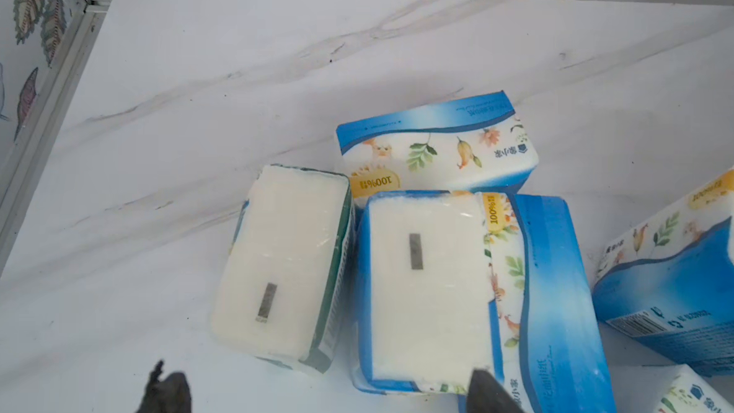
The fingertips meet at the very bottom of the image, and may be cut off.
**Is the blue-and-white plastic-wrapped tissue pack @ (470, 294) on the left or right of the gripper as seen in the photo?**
Right.

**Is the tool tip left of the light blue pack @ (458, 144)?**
Yes.

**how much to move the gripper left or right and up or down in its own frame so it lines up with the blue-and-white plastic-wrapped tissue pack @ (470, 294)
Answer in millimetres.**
Right by 69 mm and down by 61 mm.

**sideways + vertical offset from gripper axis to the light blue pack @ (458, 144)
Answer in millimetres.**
Right by 88 mm and down by 33 mm.

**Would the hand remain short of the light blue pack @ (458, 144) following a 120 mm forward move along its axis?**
Yes.

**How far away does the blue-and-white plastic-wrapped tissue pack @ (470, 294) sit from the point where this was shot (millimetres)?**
206 mm.

